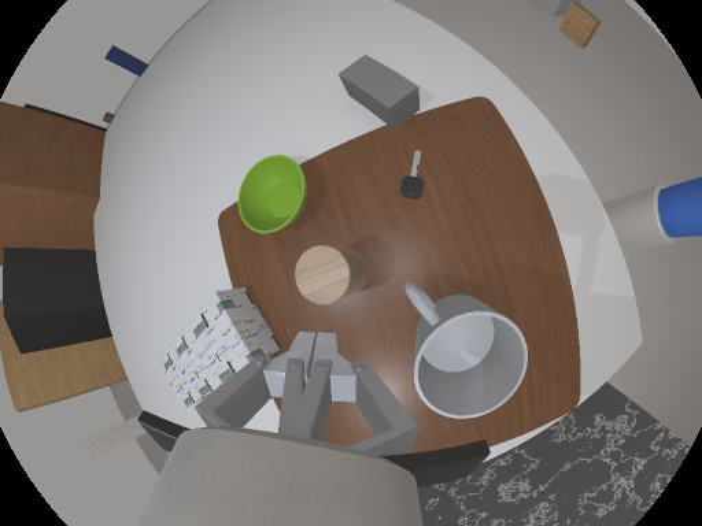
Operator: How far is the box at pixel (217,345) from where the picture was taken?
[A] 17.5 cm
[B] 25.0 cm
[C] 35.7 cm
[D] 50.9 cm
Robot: [B]
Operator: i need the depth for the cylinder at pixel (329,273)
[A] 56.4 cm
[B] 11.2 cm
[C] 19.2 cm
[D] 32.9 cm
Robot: [C]
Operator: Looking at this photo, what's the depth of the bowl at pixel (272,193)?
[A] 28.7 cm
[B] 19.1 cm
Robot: [A]
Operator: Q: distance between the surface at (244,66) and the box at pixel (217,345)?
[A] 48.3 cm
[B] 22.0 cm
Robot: [A]
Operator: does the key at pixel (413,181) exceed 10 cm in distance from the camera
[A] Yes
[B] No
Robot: [A]
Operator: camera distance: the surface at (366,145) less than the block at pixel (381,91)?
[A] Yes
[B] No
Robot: [B]
